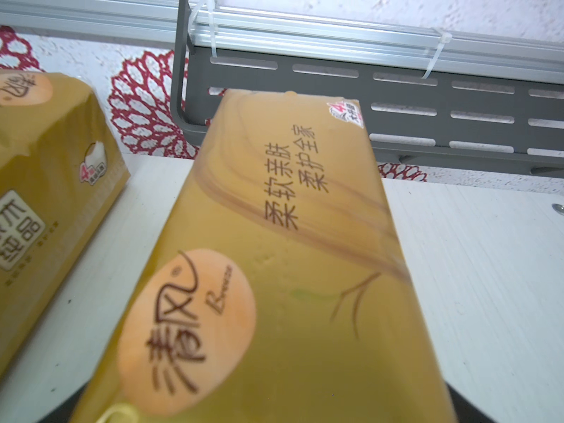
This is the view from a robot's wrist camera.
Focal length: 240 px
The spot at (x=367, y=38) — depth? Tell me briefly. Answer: 25.3 cm or so.
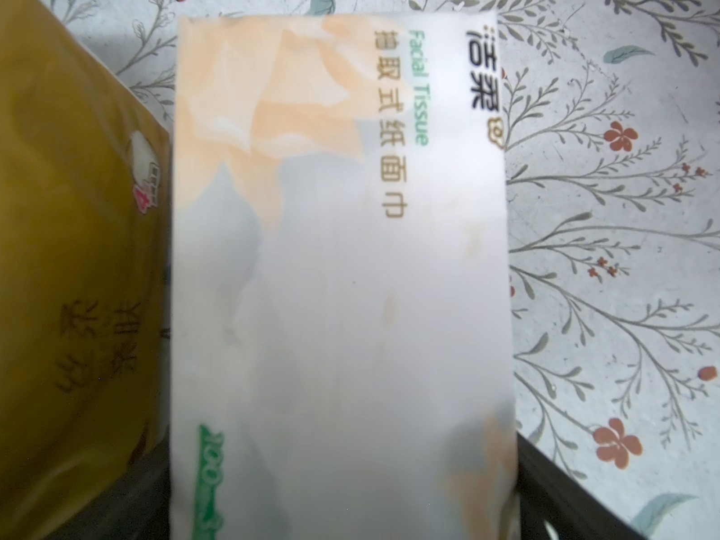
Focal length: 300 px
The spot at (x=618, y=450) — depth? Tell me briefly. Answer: 12.2 cm or so.
